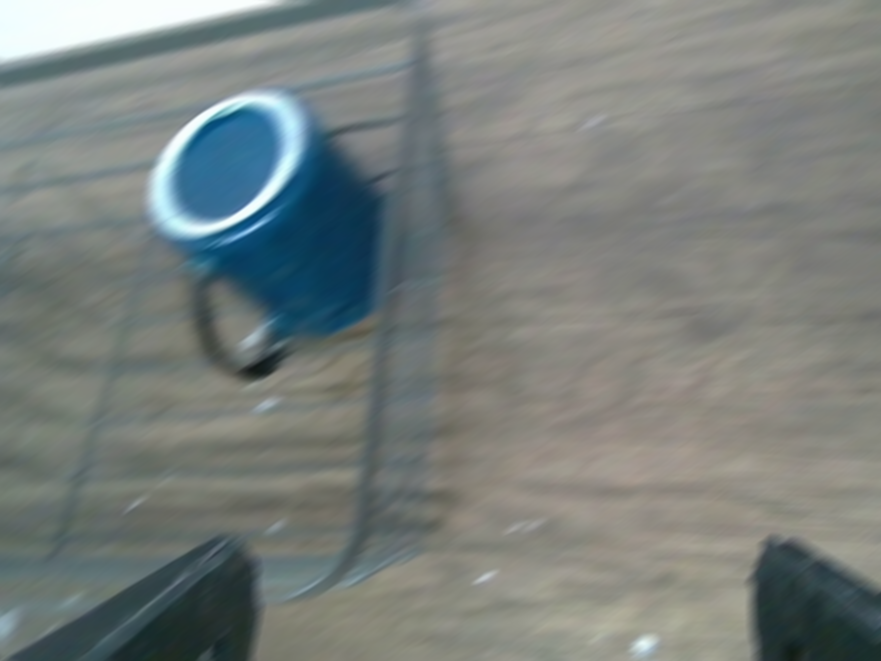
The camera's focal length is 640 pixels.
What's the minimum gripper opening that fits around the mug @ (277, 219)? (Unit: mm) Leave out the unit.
84
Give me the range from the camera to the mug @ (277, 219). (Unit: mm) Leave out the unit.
256
